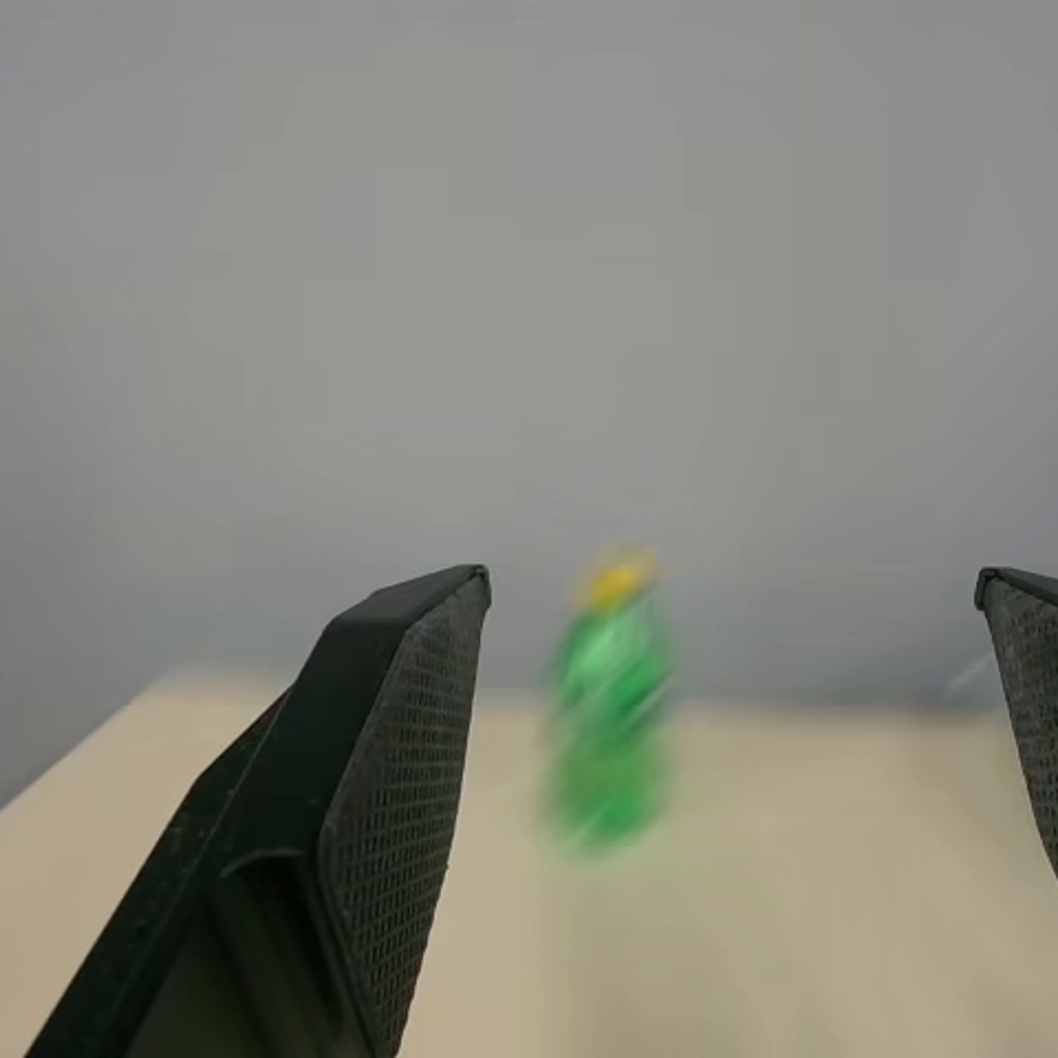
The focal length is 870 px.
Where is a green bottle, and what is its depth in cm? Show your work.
Position in the image: (607, 704)
Edge pixels: (557, 699), (662, 704)
Size in the image = √((662 − 557)² + (704 − 699)²) = 105 px
Physical size ≈ 6.1 cm
Distance from the camera = focal length × physical size ÷ size in the image = 870 × 6.1 ÷ 105 = 50.5 cm
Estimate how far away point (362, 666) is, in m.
0.07
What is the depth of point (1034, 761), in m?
0.09
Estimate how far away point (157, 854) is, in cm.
5.9
